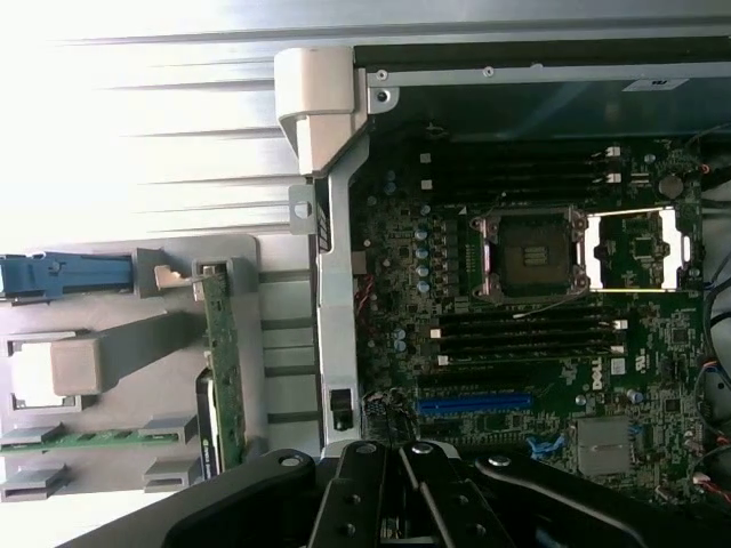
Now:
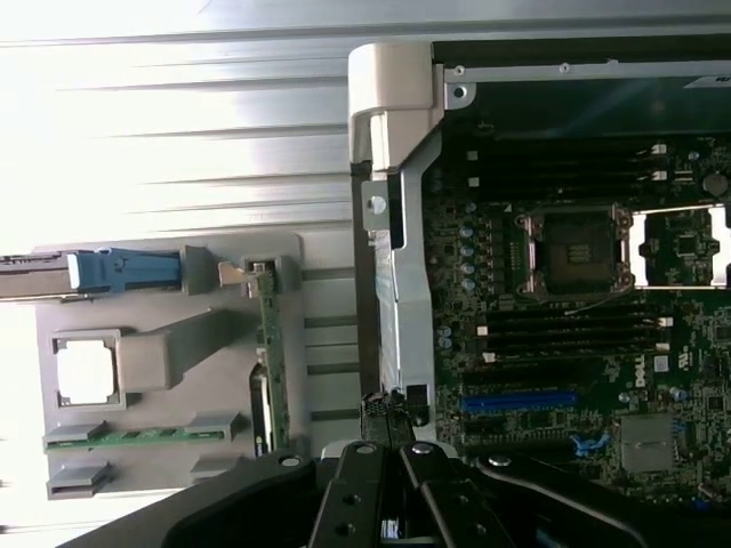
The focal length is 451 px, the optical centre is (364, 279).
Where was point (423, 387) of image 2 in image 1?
[347, 391]
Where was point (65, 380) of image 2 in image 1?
[20, 383]
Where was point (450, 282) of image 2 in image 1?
[405, 285]
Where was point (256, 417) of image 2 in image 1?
[202, 419]
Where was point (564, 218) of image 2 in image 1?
[520, 220]
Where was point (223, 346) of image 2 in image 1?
[178, 348]
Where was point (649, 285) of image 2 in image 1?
[604, 288]
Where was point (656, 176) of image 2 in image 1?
[610, 178]
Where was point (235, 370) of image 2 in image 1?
[191, 372]
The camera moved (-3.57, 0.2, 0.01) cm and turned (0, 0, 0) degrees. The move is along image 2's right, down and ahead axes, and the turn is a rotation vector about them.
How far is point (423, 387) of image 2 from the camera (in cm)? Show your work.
In image 1: (347, 391)
Lens distortion: small
With the camera's turn undone = (347, 391) rotated by (0, 0, 0) degrees = (347, 391)
Disparity in x = 347 − 423 = -76 px
Pixels from centre = 347 − 364 = -17 px
Depth = (focal length × move right − pixels from centre × move ahead) / disparity = (451 × (-3.57) − (-17) × 0.01) / (-76) = (-1610.07 − (-0.17)) / (-76) = -1609.9 / (-76) = 21.2 cm
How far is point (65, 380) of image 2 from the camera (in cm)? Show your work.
In image 1: (20, 383)
Lens distortion: small
With the camera's turn undone = (20, 383) rotated by (0, 0, 0) degrees = (20, 383)
Disparity in x = 20 − 65 = -45 px
Pixels from centre = 20 − 364 = -344 px
Depth = (focal length × move right − pixels from centre × move ahead) / disparity = (451 × (-3.57) − (-344) × 0.01) / (-45) = (-1610.07 − (-3.44)) / (-45) = -1606.63 / (-45) = 35.7 cm
